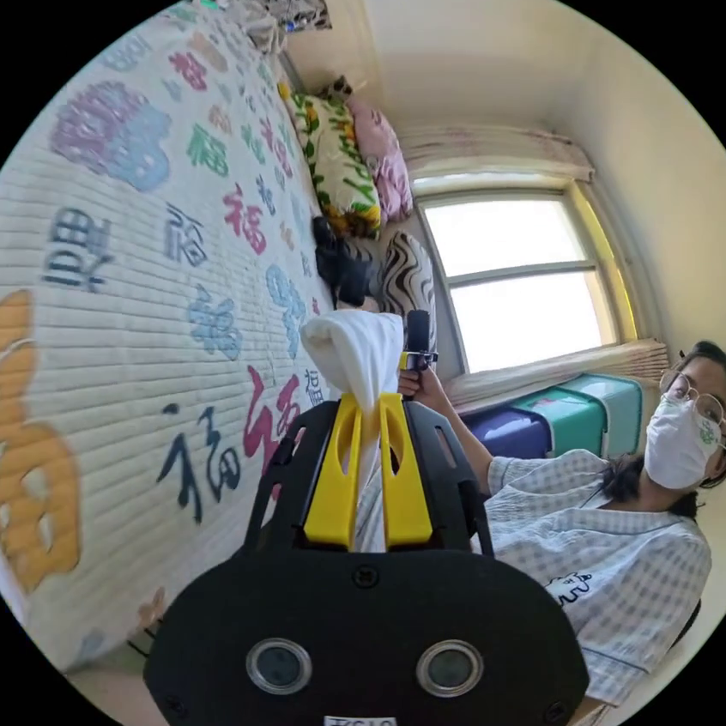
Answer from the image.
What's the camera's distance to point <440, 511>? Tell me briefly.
From where the picture was taken, point <440, 511> is about 6.1 cm away.
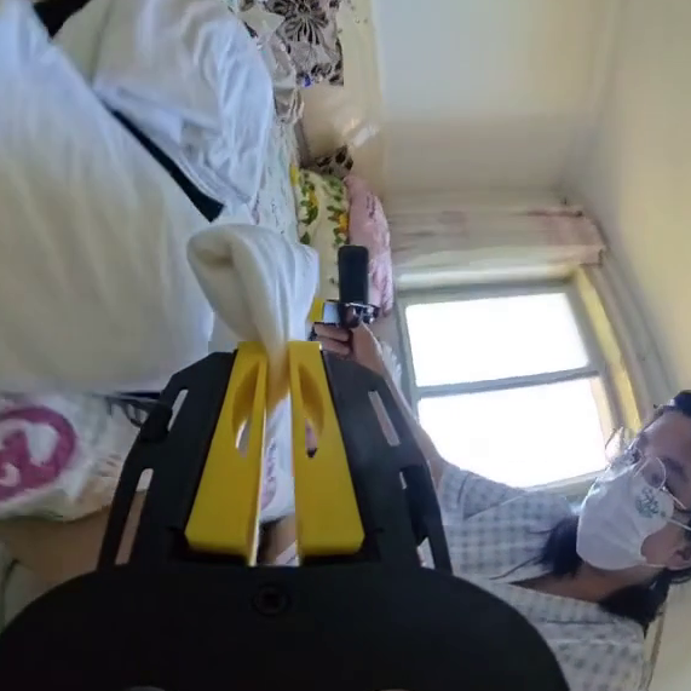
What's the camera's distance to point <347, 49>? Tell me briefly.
From where the picture was taken, point <347, 49> is about 181.8 cm away.
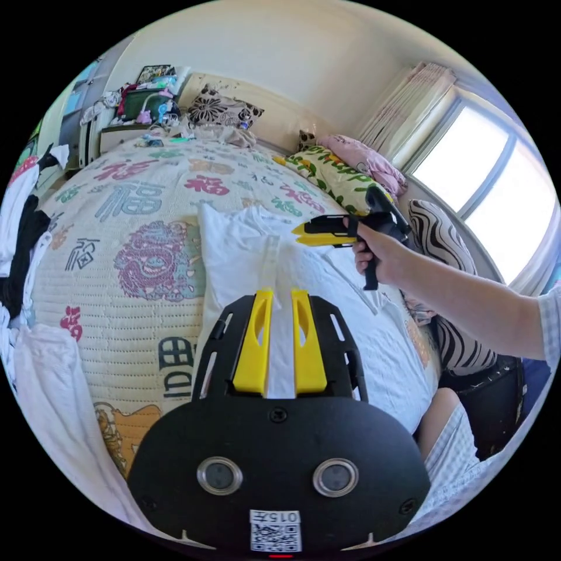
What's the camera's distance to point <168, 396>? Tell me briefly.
From where the picture was taken, point <168, 396> is about 13.7 cm away.
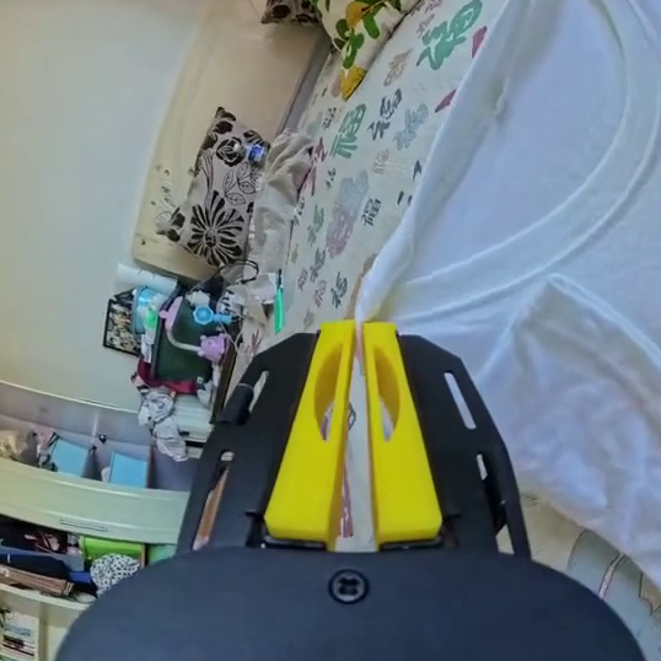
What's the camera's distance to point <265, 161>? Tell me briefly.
From where the picture was taken, point <265, 161> is about 145.6 cm away.
